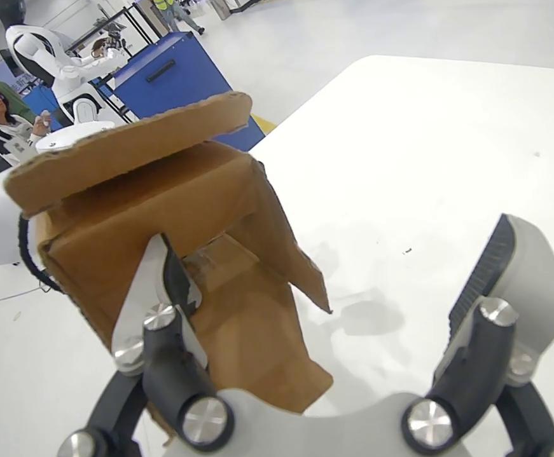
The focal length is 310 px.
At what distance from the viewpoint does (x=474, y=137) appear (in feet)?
1.337

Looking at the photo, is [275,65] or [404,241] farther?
[275,65]

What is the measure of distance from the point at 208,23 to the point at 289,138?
6262 millimetres

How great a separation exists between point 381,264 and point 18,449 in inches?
82.72

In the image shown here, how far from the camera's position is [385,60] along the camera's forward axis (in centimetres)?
66.7

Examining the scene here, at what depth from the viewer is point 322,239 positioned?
1.444 feet

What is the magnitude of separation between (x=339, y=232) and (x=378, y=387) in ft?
0.671

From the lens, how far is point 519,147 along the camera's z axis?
361 millimetres

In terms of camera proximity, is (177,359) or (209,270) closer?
(177,359)

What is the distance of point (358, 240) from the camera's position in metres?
0.407

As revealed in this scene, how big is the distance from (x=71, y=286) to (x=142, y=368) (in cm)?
4.7

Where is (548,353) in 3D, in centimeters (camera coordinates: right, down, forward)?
(23.3, 10.8, 23.6)

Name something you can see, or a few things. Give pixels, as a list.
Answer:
- carton [184,251]

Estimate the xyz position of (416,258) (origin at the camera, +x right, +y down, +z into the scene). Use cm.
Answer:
(16.8, 3.3, 34.9)

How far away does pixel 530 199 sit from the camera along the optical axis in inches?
12.49

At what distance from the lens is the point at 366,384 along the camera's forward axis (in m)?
0.301

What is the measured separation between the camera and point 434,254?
34.1cm
